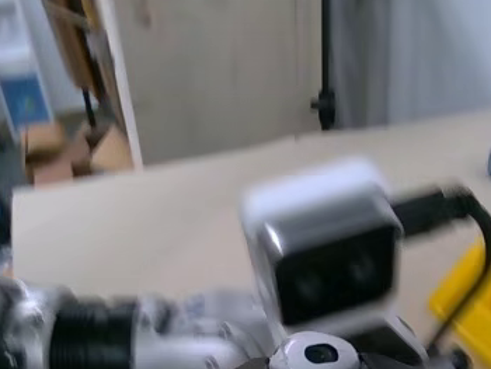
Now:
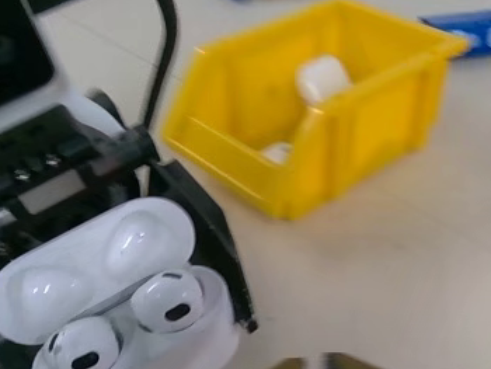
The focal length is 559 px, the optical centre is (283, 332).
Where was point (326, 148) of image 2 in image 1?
out of view
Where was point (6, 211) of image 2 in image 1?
out of view
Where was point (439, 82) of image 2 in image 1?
out of view
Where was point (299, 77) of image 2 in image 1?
out of view
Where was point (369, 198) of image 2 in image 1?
out of view
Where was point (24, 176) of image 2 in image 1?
hidden
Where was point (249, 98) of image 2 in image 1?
out of view
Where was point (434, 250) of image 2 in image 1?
out of view
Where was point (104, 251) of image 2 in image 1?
out of view
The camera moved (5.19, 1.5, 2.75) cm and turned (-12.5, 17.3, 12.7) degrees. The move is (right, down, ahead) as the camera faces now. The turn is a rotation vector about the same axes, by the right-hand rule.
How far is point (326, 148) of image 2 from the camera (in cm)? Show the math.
In image 1: out of view, so can't triangulate
Depth ≈ 34.8 cm
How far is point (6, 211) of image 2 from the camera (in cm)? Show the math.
In image 1: out of view, so can't triangulate
Depth ≈ 18.3 cm
